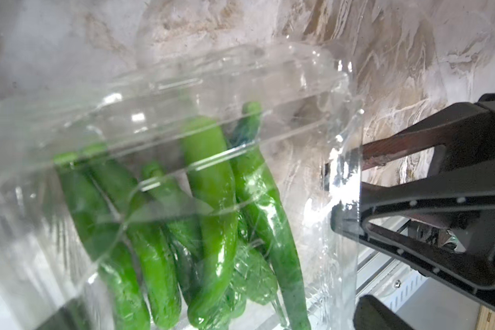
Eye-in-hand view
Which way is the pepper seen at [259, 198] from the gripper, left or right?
It's right for the pepper seen at [259, 198].
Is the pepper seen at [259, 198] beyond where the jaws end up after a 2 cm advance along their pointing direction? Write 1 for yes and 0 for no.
1
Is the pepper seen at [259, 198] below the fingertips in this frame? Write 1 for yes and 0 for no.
0.
